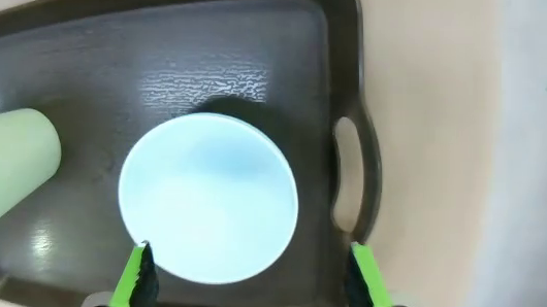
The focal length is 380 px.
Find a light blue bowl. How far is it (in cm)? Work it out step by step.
Pixel: (208, 196)
Edge pixels: (145, 133), (273, 262)
Size in the image = √((273 − 145)² + (262 − 133)²) = 182 px
Physical size ≈ 11.3 cm
Distance = focal length × physical size ÷ size in the image = 380 × 11.3 ÷ 182 = 23.6 cm
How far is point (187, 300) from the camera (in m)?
0.316
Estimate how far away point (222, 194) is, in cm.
22.6
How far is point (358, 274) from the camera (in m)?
0.120
